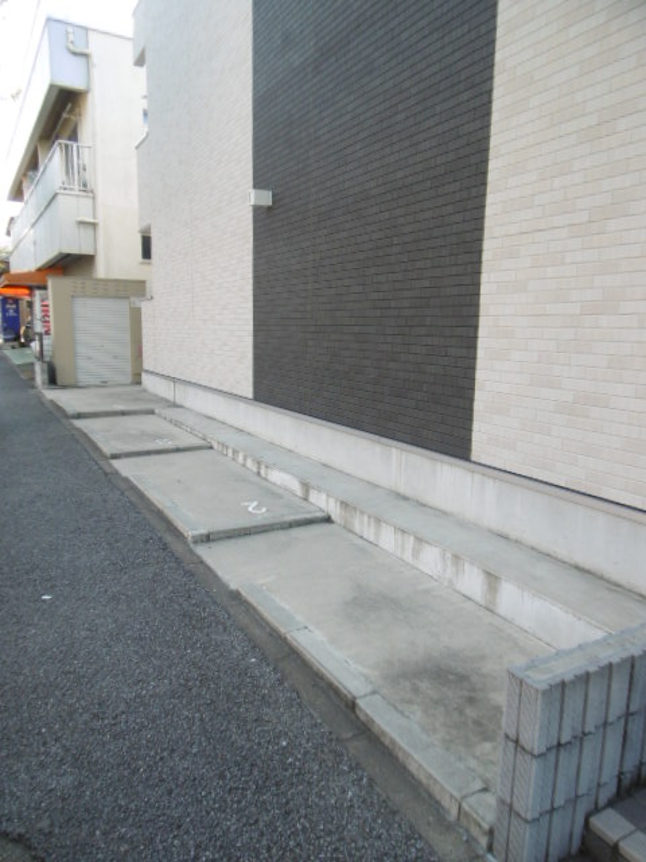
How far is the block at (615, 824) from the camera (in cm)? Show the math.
Endpoints: (595, 814), (625, 837)
Real span ≈ 11.2 cm
Apparent span = √((625 − 595)² + (837 − 814)²) = 38 px
Focal length ≈ 600 px
Distance = focal length × real span / apparent span = 600 × 11.2 / 38 = 176.8 cm
